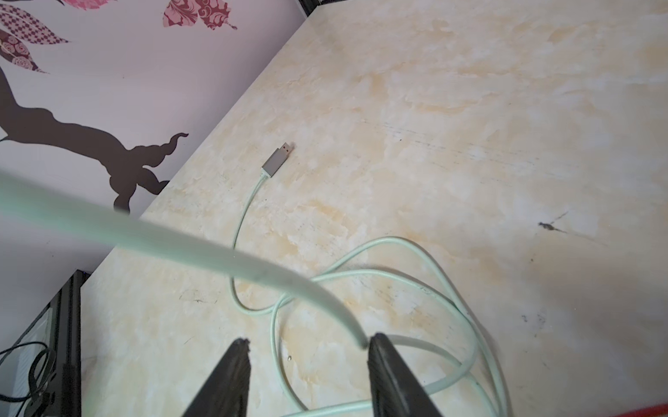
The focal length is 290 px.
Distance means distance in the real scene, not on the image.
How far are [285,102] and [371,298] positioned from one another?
0.34 m

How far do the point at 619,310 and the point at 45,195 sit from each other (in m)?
0.25

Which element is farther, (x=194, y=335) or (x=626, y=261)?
(x=194, y=335)

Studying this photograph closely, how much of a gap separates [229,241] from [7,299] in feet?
1.63

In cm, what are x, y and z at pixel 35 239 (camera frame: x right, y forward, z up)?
(-54.1, 47.9, -5.4)

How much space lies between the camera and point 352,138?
0.34m

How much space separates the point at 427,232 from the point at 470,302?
55 mm

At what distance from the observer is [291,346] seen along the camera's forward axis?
0.809 ft

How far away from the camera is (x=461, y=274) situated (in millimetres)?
214

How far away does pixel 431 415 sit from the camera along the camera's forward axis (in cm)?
6.7

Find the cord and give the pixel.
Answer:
[174, 239]

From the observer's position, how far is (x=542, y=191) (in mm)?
216

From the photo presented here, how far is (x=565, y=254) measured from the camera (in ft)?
0.63

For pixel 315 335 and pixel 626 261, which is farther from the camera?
pixel 315 335

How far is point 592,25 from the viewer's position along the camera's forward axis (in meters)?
0.26

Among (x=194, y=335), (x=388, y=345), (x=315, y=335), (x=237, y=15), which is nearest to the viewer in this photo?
(x=388, y=345)

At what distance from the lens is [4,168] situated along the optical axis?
41.8cm

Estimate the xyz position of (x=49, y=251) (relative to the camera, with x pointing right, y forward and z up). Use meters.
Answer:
(-0.533, 0.500, -0.076)
